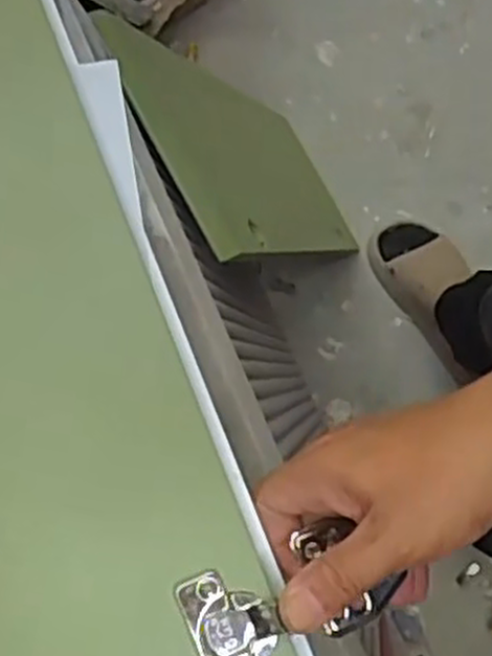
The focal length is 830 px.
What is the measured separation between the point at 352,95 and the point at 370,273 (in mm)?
302

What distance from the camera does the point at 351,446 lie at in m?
0.386

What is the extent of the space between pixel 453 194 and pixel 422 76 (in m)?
0.209

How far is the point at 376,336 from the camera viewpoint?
1.339 metres

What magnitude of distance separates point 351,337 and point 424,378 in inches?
5.65

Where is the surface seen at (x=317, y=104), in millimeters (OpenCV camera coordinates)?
(119, -371, 1361)

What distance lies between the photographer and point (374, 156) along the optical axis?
1366 millimetres

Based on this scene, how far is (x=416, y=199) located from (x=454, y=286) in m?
0.192

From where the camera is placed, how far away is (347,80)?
1369 millimetres

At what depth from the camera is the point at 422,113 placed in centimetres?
138.1

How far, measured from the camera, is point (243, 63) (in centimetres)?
134.2

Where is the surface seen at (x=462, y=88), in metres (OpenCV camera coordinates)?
(0.368, -0.408, 1.397)

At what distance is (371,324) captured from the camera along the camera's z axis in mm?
1338

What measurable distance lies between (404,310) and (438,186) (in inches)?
8.46

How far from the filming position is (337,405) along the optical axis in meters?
1.324

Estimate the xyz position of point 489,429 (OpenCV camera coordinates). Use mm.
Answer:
(106, 44, 364)

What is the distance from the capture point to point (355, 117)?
1363 millimetres

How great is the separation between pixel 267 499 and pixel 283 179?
68.3 centimetres
